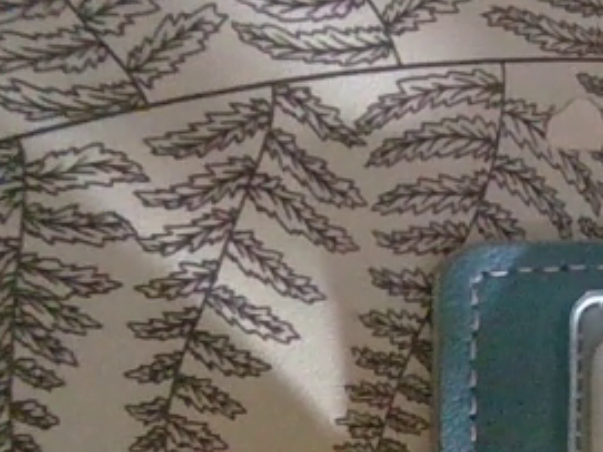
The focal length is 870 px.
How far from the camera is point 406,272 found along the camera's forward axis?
0.089m

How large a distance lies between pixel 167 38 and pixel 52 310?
0.027m

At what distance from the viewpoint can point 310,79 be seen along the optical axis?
0.087 m

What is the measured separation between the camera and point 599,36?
9.3 centimetres

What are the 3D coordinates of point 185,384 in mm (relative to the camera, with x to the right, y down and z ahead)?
(-11, 15, 85)

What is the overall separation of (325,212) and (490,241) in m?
0.018

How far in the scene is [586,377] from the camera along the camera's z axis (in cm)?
9.0

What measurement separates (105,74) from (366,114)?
2.4cm

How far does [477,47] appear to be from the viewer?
0.091 m

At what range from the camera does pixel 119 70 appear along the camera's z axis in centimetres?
8.4

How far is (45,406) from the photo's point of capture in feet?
0.271

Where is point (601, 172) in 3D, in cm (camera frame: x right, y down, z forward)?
(3.3, -0.6, 9.3)

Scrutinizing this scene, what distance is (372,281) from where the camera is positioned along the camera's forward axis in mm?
88

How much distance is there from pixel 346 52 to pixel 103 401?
41mm

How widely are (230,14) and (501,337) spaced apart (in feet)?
0.137

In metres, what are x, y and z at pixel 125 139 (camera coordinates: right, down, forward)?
(-0.016, -0.008, 0.084)

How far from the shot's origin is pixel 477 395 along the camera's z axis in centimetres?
8.8
